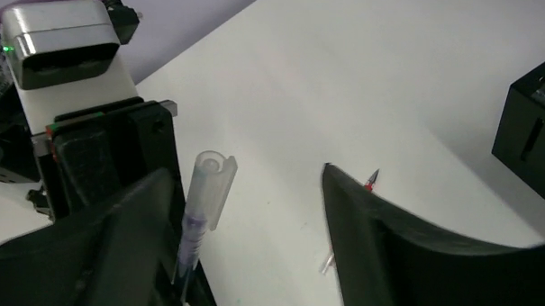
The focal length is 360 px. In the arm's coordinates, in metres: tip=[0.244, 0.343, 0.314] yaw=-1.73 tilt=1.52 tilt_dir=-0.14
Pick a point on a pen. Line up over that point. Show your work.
Pen: at (325, 264)
Going straight down, the gripper lands at: (358, 301)
Gap right in the picture ~ -0.029 m
Gap up in the picture ~ 0.041 m
Picture right, in the arm's axes = (cos(yaw), sin(yaw)) = (cos(-1.73), sin(-1.73)) = (-0.159, -0.987)
Picture up, in the arm's axes = (-sin(yaw), cos(yaw)) = (0.987, -0.159)
Move = gap right * picture right + gap up * picture up = -0.029 * (-0.159, -0.987) + 0.041 * (0.987, -0.159) = (0.045, 0.022) m
New position = tip + move = (0.244, 0.343) + (0.045, 0.022) = (0.289, 0.365) m
Distance to move = sqrt(0.045**2 + 0.022**2) = 0.050 m
Lined up before moving (within 0.02 m)? 0.050 >= 0.02, so no
